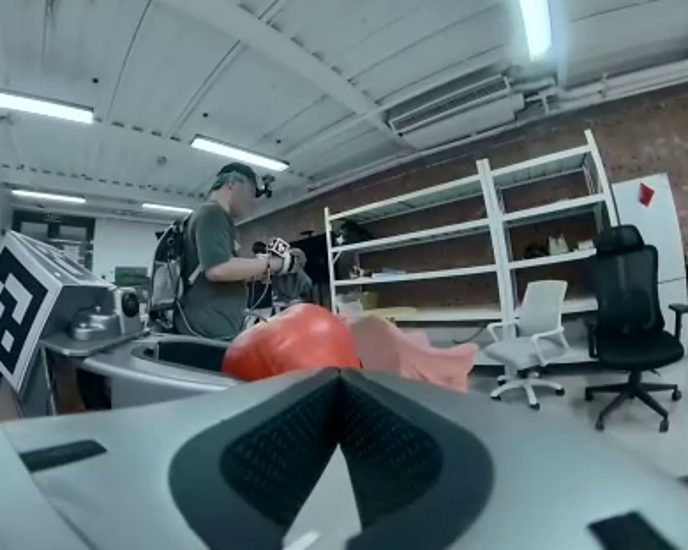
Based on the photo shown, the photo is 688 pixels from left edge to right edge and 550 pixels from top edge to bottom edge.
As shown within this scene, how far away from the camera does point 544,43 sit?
1073 millimetres

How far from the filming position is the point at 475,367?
2287 millimetres

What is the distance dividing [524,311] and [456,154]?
1.808 meters

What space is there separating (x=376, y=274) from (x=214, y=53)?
2452 mm

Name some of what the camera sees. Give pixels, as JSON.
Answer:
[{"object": "apple", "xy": [290, 342]}]

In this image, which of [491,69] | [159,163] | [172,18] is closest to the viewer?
[172,18]

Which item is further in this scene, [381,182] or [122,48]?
[381,182]

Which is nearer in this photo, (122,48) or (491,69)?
(122,48)

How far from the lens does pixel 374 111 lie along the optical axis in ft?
6.883

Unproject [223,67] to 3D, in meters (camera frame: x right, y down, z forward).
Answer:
(-0.930, -1.533, 1.543)

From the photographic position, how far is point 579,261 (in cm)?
190.7

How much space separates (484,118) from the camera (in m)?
2.117

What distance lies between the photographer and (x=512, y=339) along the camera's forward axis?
5.970 feet

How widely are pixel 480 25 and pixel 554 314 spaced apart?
2.079 m

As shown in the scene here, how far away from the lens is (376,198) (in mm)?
3282

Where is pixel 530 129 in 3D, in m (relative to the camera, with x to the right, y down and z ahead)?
(1.897, -1.403, 2.112)

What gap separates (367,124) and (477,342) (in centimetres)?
250.8

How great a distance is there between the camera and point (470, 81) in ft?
5.922
